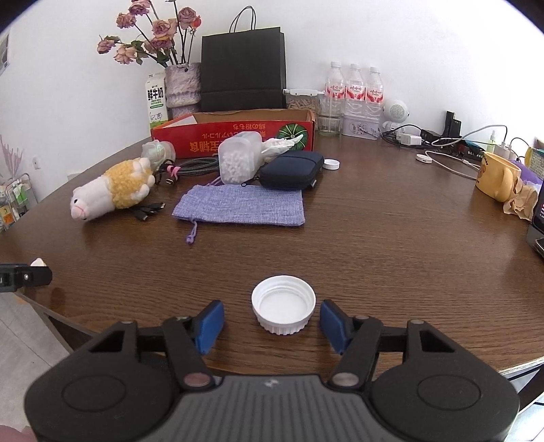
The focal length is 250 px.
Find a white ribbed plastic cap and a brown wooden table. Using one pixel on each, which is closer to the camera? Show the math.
White ribbed plastic cap: pixel (283, 309), depth ≈ 15.9 cm
Brown wooden table: pixel (390, 237), depth ≈ 24.2 cm
Depths: 15.9 < 24.2
Closer: white ribbed plastic cap
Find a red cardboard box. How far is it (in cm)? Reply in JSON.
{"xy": [195, 134], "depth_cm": 40.4}
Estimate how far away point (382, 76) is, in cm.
62.6
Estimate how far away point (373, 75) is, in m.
0.608
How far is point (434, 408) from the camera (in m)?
0.039
